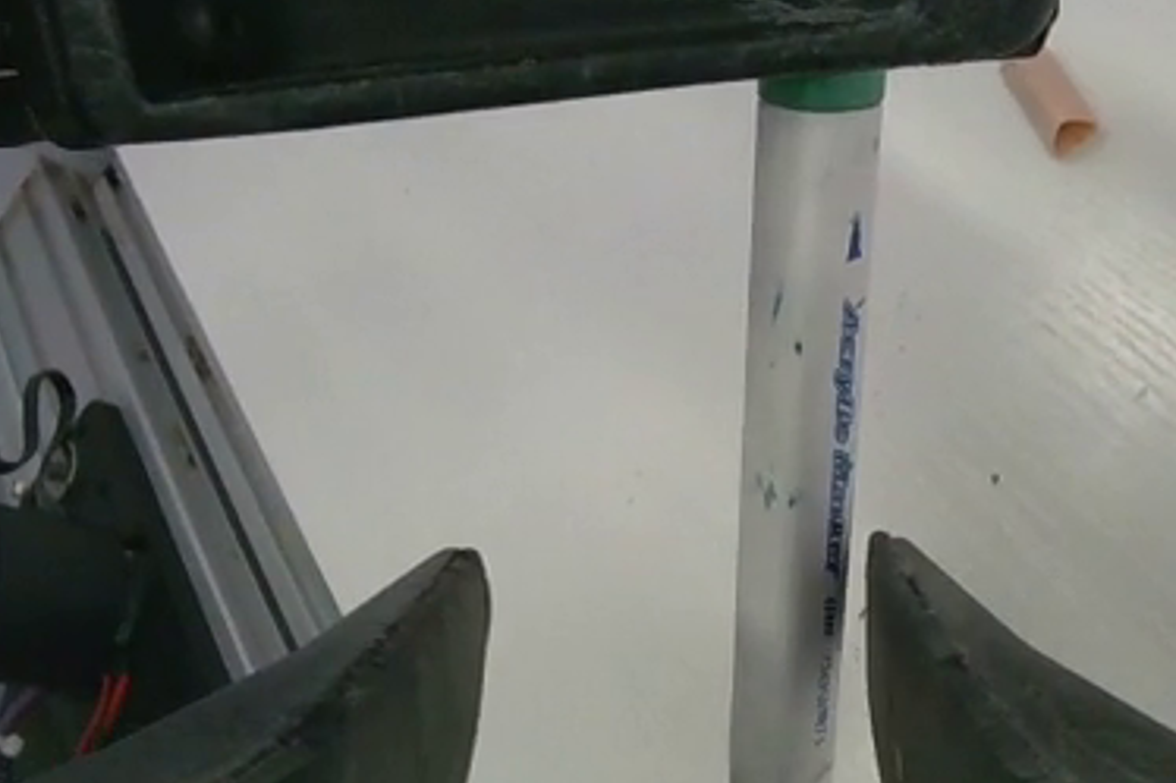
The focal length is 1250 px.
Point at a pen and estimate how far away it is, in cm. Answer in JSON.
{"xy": [806, 463], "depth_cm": 13.1}
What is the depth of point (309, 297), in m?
0.457
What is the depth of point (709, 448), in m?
0.328
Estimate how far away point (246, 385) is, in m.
0.464
